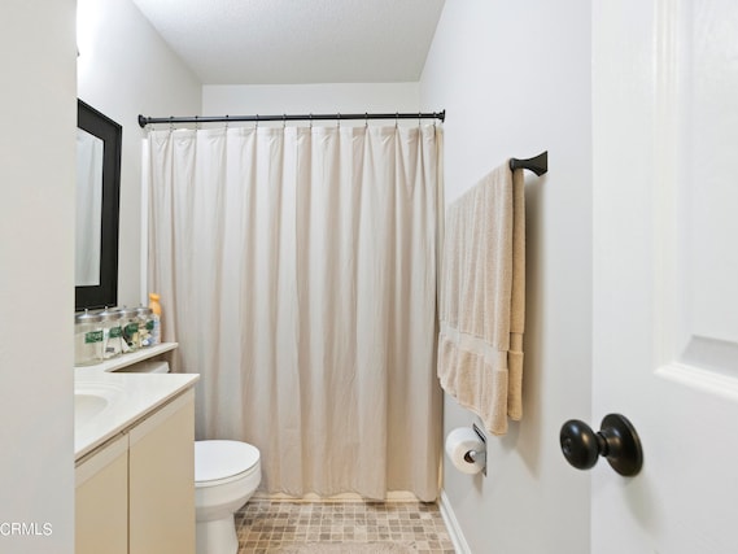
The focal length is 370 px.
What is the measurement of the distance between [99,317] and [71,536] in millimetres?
1152

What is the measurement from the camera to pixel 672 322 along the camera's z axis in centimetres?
37

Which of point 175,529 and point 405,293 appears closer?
point 175,529

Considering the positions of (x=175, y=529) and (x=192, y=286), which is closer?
(x=175, y=529)

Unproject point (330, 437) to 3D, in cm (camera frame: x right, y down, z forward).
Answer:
(-21, 84, 192)

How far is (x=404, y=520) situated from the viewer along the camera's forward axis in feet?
5.90

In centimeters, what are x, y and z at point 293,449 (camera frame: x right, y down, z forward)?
(-39, 89, 189)

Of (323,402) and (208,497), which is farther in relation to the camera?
(323,402)

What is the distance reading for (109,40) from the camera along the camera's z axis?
1589 mm

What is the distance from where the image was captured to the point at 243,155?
6.31ft

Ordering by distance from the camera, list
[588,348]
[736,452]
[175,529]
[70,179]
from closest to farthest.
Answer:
[736,452], [70,179], [588,348], [175,529]

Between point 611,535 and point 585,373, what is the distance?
0.35 metres

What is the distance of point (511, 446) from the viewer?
1.10m

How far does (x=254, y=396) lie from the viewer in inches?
75.2

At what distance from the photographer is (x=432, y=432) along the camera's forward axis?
191 centimetres

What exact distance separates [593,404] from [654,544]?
0.15m

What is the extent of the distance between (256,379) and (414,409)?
84 cm

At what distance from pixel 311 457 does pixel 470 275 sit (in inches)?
53.0

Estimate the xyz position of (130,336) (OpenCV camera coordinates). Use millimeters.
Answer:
(-1058, 264, 1588)

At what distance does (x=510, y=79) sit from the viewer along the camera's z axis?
1.07 metres

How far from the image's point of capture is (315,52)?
213cm

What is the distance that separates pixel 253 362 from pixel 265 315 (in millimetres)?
257

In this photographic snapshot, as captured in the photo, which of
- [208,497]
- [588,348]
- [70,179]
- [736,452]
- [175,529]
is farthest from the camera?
[208,497]
